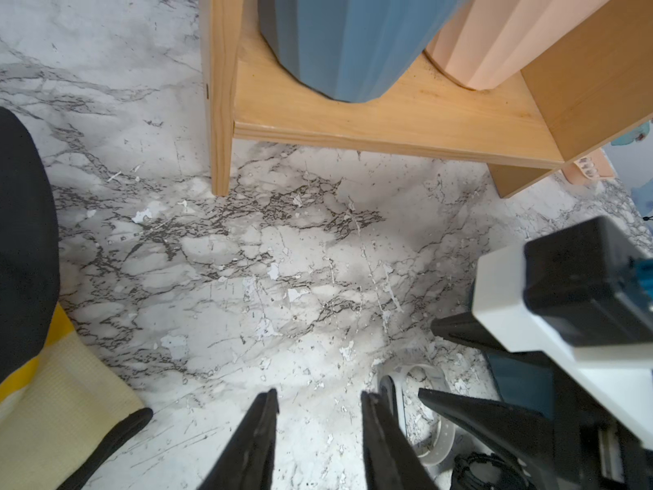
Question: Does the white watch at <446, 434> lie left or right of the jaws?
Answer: Relative to the gripper, the white watch at <446, 434> is on the right.

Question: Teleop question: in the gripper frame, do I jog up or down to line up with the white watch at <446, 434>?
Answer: In the end effector's frame, pointing straight at the white watch at <446, 434> requires the gripper to move down.

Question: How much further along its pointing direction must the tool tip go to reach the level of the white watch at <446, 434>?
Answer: Along the tool axis, the white watch at <446, 434> sits beyond the tool tip by 0.074 m.

